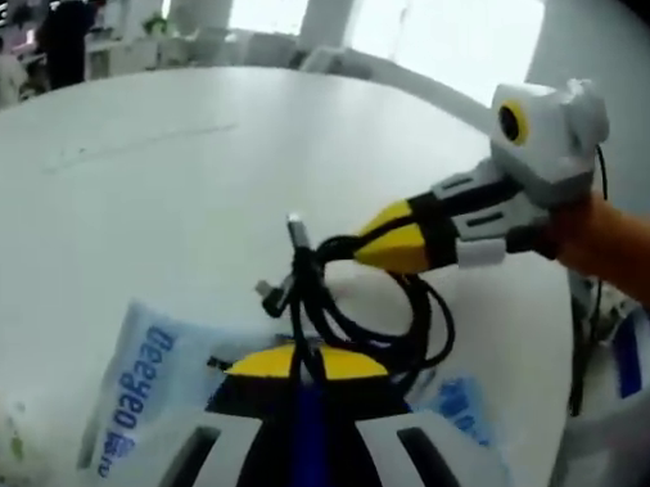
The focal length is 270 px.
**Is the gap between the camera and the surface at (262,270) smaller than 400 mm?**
yes

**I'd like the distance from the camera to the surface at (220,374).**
approx. 124 mm

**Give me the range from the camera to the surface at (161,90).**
approx. 467 mm

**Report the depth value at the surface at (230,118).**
approx. 396 mm

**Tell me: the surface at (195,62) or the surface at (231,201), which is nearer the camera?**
the surface at (231,201)

